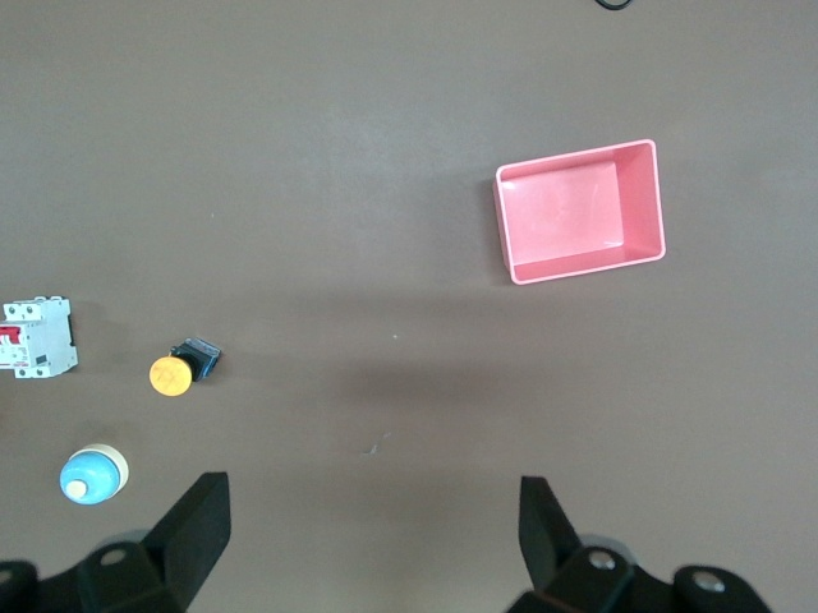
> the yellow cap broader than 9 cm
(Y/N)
N
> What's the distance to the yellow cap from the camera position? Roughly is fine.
46 cm
